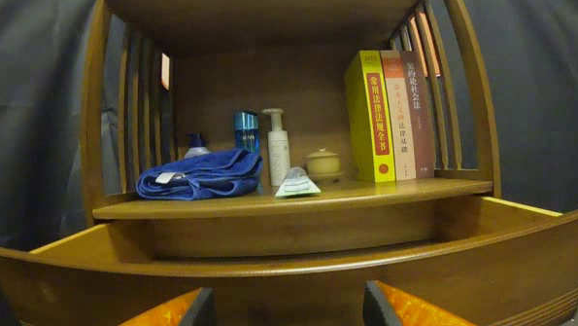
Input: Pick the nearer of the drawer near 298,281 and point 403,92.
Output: the drawer near 298,281
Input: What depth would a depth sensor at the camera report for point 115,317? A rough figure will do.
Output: 7 in
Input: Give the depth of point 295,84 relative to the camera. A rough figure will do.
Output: 30 in
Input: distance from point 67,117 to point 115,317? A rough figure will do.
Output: 41 in
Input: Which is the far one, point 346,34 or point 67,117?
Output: point 67,117
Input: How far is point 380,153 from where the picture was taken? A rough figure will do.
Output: 22 in
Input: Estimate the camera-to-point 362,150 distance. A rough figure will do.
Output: 25 in
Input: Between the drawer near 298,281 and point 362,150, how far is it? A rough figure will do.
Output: 20 in
